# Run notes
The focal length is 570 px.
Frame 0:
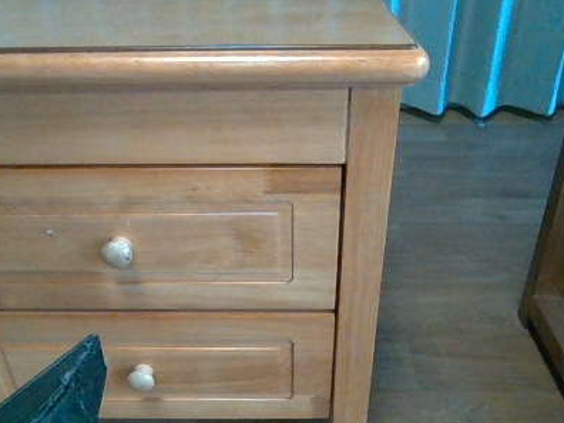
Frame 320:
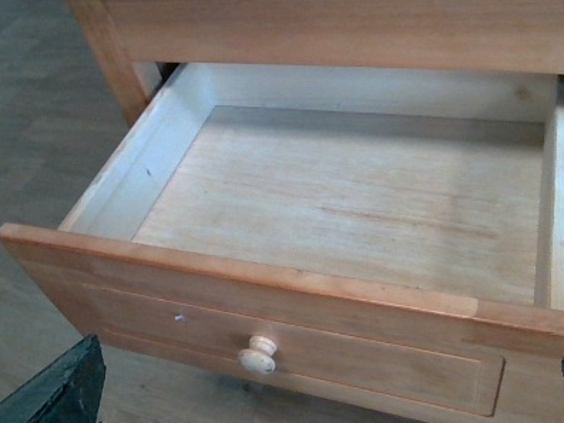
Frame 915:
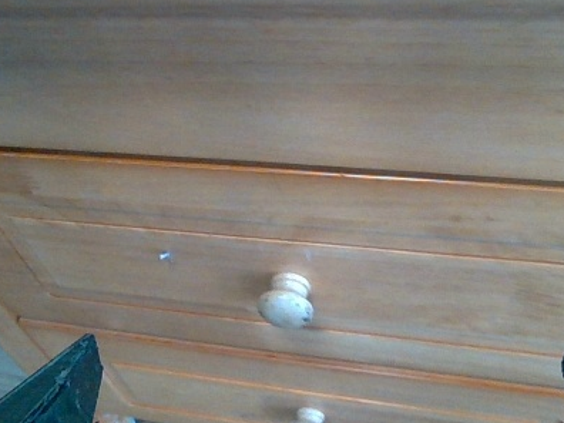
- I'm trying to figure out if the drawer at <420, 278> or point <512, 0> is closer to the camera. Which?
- point <512, 0>
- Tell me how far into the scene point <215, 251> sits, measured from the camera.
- 9.9in
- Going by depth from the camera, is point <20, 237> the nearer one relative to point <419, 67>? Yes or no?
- no
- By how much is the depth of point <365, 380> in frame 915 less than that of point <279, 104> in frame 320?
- 10.7in
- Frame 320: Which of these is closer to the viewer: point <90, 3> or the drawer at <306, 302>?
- the drawer at <306, 302>
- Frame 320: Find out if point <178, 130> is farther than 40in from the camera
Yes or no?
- no
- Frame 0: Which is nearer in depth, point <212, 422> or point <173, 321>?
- point <173, 321>
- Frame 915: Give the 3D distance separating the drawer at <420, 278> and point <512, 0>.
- 5.1in
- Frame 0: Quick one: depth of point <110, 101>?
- 16.3in
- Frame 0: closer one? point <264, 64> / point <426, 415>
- point <264, 64>
